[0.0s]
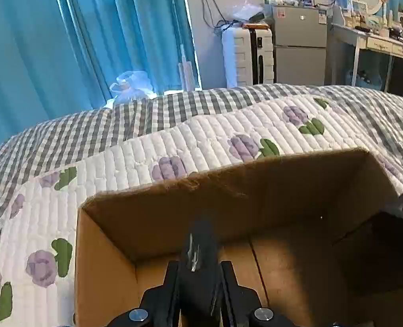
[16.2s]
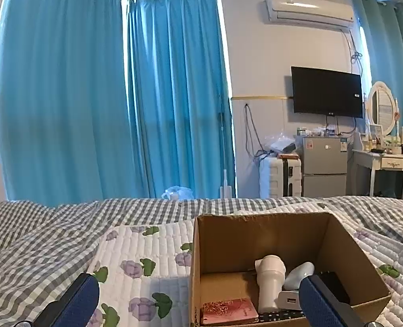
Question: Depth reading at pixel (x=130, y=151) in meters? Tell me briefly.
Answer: Somewhere near 2.25m.

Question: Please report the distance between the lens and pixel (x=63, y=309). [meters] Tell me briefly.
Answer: Somewhere near 0.06m.

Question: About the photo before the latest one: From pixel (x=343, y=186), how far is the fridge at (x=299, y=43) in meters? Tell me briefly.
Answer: Looks like 1.64m.

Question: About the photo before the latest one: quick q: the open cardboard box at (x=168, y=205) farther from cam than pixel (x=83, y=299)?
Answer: yes

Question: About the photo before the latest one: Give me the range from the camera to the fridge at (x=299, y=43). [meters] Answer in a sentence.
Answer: The depth is 1.47m.

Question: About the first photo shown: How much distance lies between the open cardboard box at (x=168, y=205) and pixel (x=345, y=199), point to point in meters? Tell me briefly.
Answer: Roughly 0.16m in a straight line.

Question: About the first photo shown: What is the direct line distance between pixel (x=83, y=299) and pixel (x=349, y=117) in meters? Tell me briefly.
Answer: Roughly 0.43m.

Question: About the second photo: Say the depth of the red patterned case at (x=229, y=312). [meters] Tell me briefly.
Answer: Estimated at 0.26m.

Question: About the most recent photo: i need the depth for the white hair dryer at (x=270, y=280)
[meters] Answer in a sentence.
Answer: That's 0.31m.

